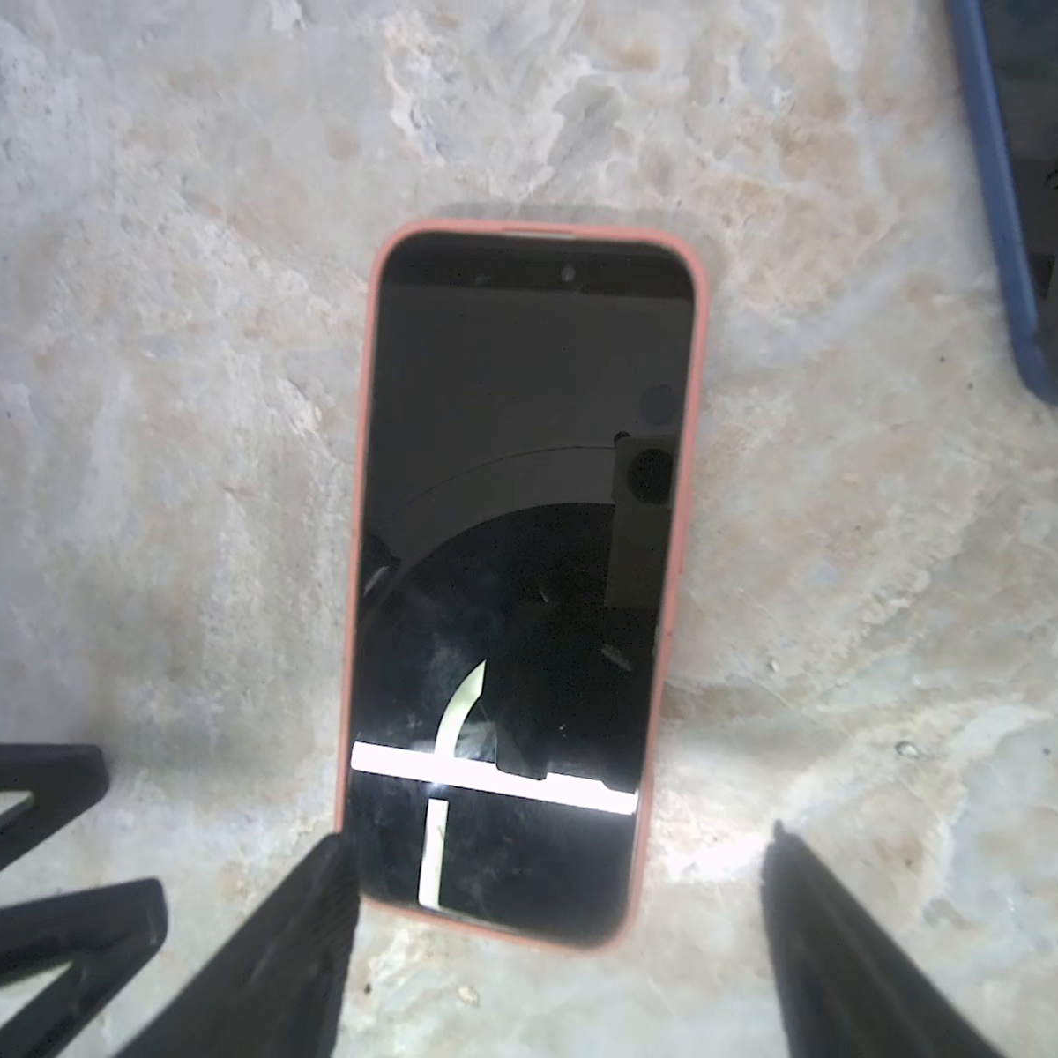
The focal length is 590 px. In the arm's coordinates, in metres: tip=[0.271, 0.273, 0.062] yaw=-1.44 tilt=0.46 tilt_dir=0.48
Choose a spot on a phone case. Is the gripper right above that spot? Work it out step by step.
Phone case: pixel (358, 549)
Where the gripper would land: (585, 756)
Gap right in the image: about -0.054 m
Gap up in the image: about 0.045 m
Image right, in the arm's axes = (cos(yaw), sin(yaw)) = (cos(-1.44), sin(-1.44)) = (0.130, -0.991)
Image up, in the arm's axes = (-sin(yaw), cos(yaw)) = (0.991, 0.130)
Move = gap right * image right + gap up * image up = -0.054 * (0.130, -0.991) + 0.045 * (0.991, 0.130) = (0.038, 0.059) m
Target = tip + move = (0.271, 0.273) + (0.038, 0.059) = (0.309, 0.332) m
Length of the move = sqrt(0.038^2 + 0.059^2) = 0.070 m
Lined up (within 0.02 m)? 0.070 >= 0.02, so no
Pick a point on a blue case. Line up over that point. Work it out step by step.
Blue case: pixel (990, 183)
Where the gripper would land: (585, 756)
Gap right in the image: about 0.083 m
Gap up in the image: about 0.114 m
Image right, in the arm's axes = (cos(yaw), sin(yaw)) = (cos(-1.44), sin(-1.44)) = (0.130, -0.991)
Image up, in the arm's axes = (-sin(yaw), cos(yaw)) = (0.991, 0.130)
Move = gap right * image right + gap up * image up = 0.083 * (0.130, -0.991) + 0.114 * (0.991, 0.130) = (0.124, -0.067) m
Target = tip + move = (0.271, 0.273) + (0.124, -0.067) = (0.395, 0.206) m
Length of the move = sqrt(0.124^2 + (-0.067)^2) = 0.141 m
Lined up before the move (within 0.02 m)? 0.141 >= 0.02, so no
